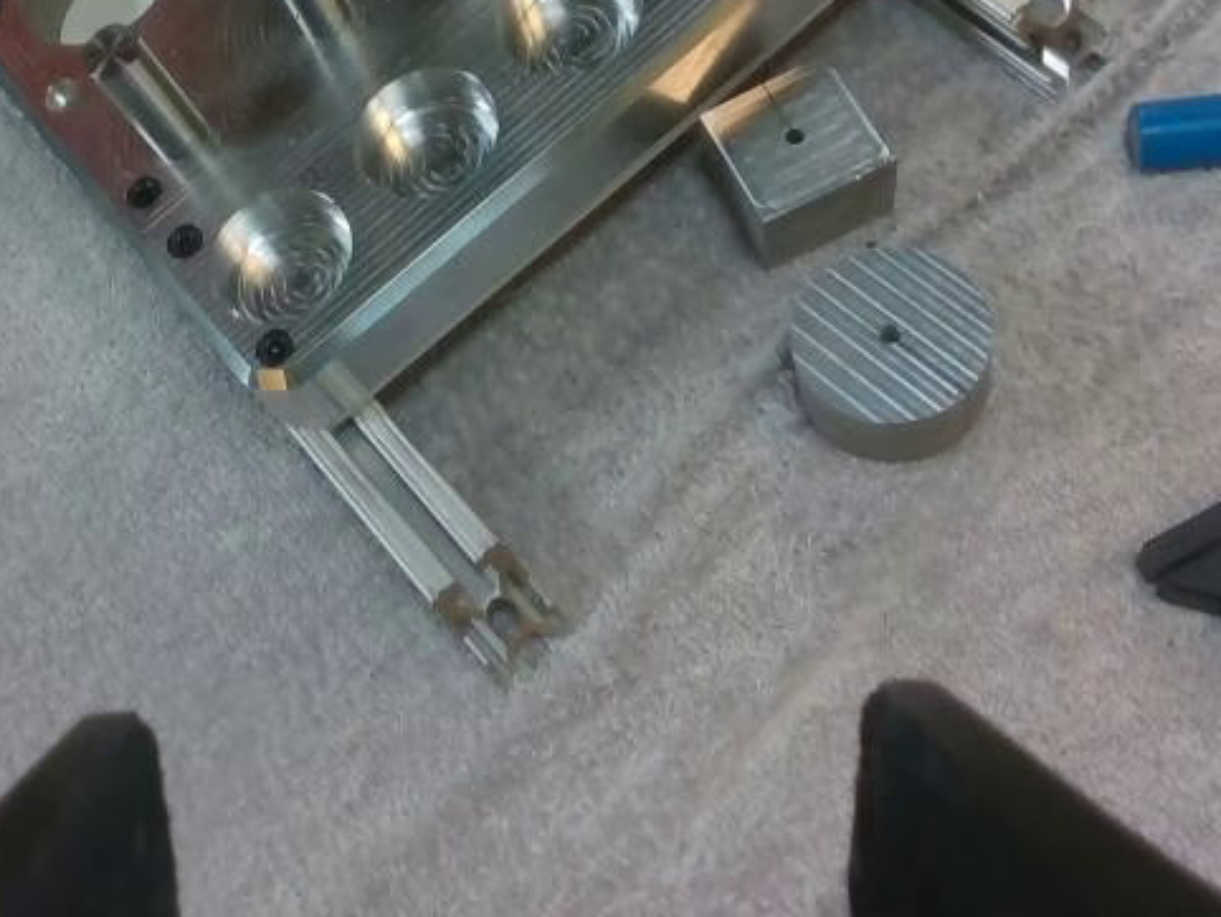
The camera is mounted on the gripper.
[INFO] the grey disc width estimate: 48 mm
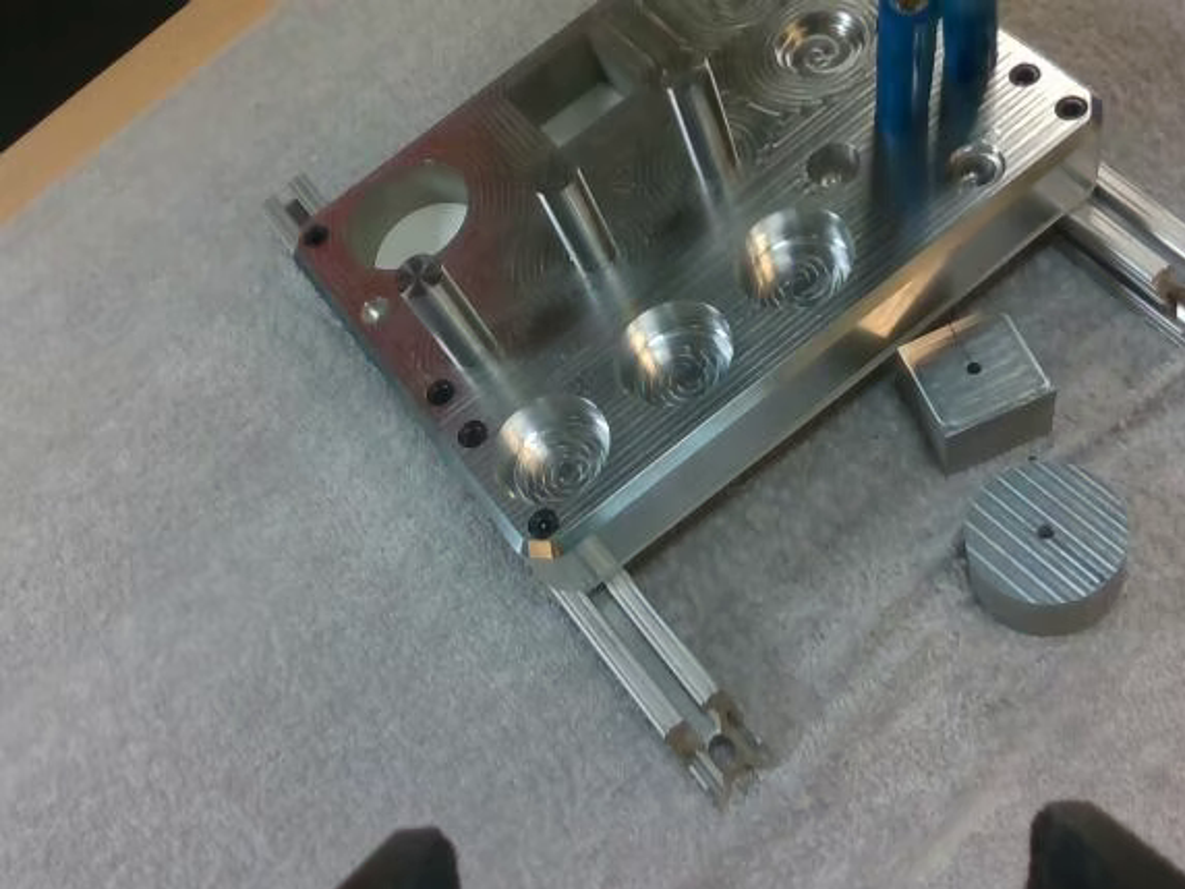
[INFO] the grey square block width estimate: 42 mm
